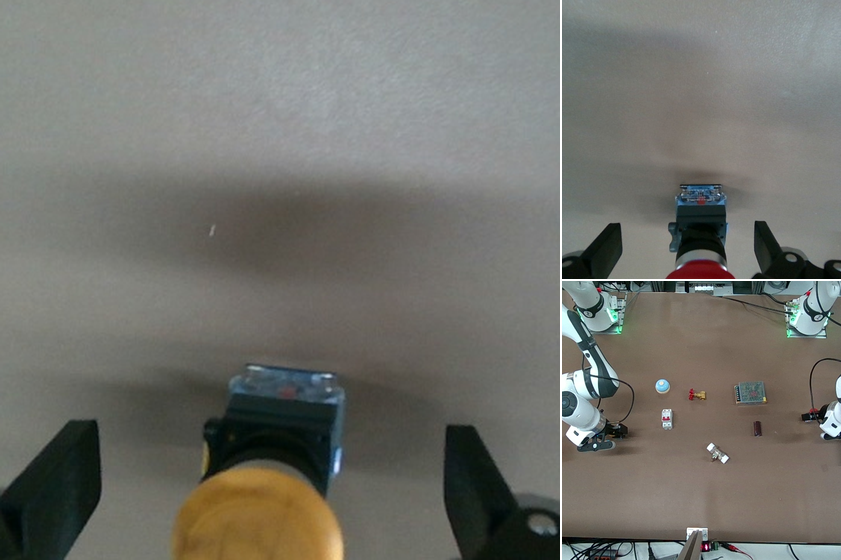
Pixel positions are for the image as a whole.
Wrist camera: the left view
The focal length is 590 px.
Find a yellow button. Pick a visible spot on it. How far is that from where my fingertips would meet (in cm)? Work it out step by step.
Where the fingertips would meet: at (277, 439), depth ~ 16.4 cm
Yellow button: at (263, 511), depth ~ 12.7 cm
Forward = object depth - fingertip depth = 12.7 - 16.4 = -3.7 cm
Right of the fingertips ~ -0.1 cm
Down from the fingertips ~ 0.3 cm
Straight-line distance = sqrt(forward**2 + right**2 + down**2) = sqrt((-3.7)**2 + (-0.1)**2 + 0.3**2) = 3.7 cm
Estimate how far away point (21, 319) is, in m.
0.205
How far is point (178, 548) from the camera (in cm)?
13.0
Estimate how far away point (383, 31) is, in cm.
18.9
